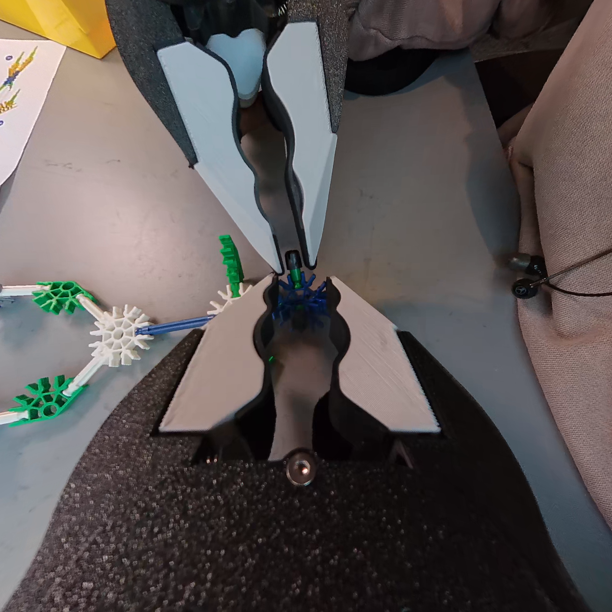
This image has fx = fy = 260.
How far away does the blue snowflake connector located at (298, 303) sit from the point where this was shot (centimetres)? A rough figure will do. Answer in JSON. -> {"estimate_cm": 15}
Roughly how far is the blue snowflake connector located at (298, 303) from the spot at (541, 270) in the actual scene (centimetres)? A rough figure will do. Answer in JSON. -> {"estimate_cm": 15}
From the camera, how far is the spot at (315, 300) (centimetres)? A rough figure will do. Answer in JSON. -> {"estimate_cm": 15}
